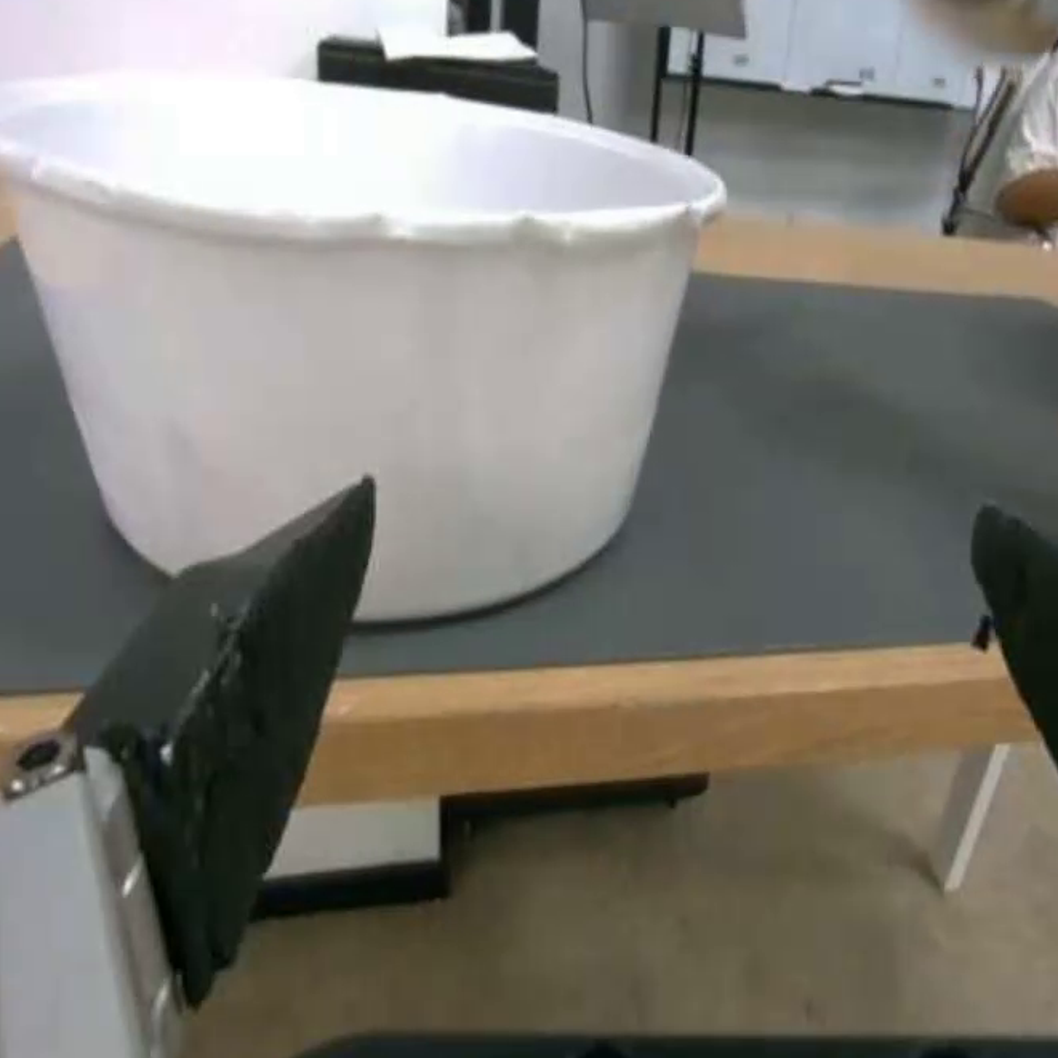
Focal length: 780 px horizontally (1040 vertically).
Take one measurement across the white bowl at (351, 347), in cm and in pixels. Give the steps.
True size ≈ 18.7 cm
Edge pixels: (39, 290), (654, 404)
Apparent size = √((654 - 39)² + (404 - 290)²) = 625 px
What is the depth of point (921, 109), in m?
3.216
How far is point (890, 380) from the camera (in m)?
0.478
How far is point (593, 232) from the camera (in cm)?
20.6
